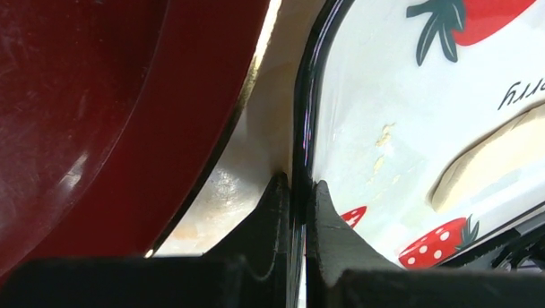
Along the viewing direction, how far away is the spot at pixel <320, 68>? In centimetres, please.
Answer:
10.9
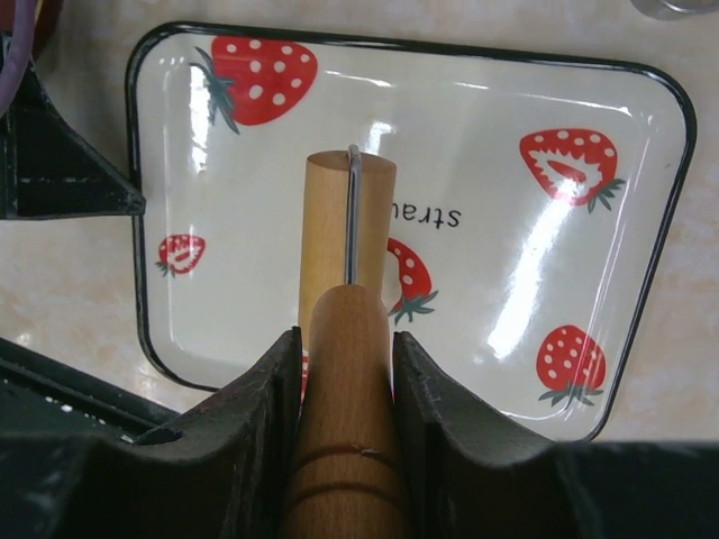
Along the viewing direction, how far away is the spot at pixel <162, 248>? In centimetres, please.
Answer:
37.3
